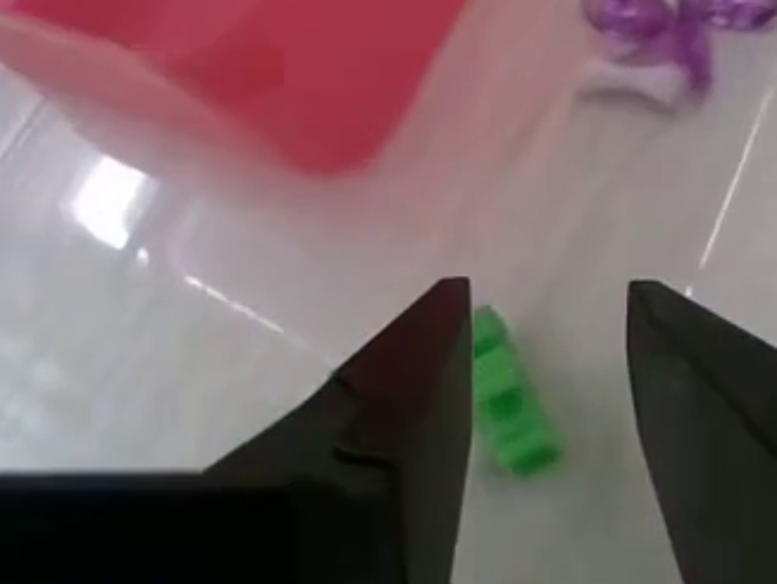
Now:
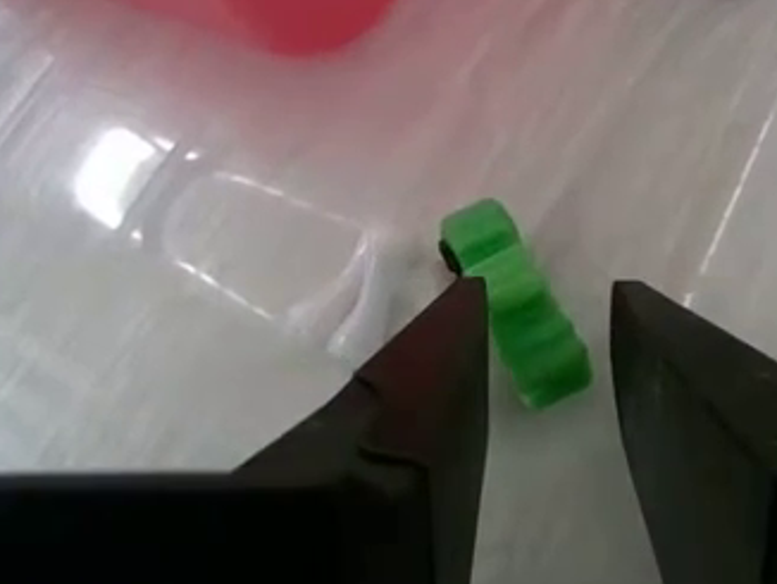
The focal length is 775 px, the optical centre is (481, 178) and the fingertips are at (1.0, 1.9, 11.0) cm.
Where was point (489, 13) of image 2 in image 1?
[478, 132]
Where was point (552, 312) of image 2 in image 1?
[530, 402]
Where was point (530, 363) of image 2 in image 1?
[510, 446]
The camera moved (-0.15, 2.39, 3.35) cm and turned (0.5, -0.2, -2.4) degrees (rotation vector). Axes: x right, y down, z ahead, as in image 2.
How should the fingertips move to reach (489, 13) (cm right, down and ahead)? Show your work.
Same point in image 1: (478, 132)
Lens distortion: small
With the camera's turn undone = (478, 132) rotated by (-0.5, 0.2, 2.4) degrees = (482, 139)
Parallax in y = 139 - 13 = 126 px
Pixels from centre = 139 - 178 = -39 px
Depth = (focal length · move down - pixels from centre · move ahead) / parallax = (775 · 2.39 - (-39) · 3.35) / 126 = (1852.25 - (-130.65)) / 126 = 1982.9 / 126 = 15.7 cm
Right of the camera = (x - centre x) · depth / focal length = (489 - 481) · 15.7 / 775 = 0.2 cm
Down from the camera = (y - centre y) · depth / focal length = (13 - 178) · 15.7 / 775 = -3.3 cm
Offset = (right, down, depth) - fingertips = (0.2, -3.3, 15.7) - (1.0, 1.9, 11.0) = (-0.8, -5.2, 4.7) cm
Would closing now pinch that exact spot? no
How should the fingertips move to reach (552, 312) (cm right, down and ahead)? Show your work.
Same point in image 1: (530, 402)
Lens distortion: small
With the camera's turn undone = (530, 402) rotated by (-0.5, 0.2, 2.4) degrees = (523, 411)
Parallax in y = 411 - 312 = 99 px
Pixels from centre = 411 - 178 = 233 px
Depth = (focal length · move down - pixels from centre · move ahead) / parallax = (775 · 2.39 - 233 · 3.35) / 99 = (1852.25 - 780.55) / 99 = 1071.7 / 99 = 10.8 cm
Right of the camera = (x - centre x) · depth / focal length = (552 - 481) · 10.8 / 775 = 1.0 cm
Down from the camera = (y - centre y) · depth / focal length = (312 - 178) · 10.8 / 775 = 1.9 cm
Offset = (right, down, depth) - fingertips = (1.0, 1.9, 10.8) - (1.0, 1.9, 11.0) = (0.0, 0.0, -0.2) cm
Would closing now pinch that exact spot? yes
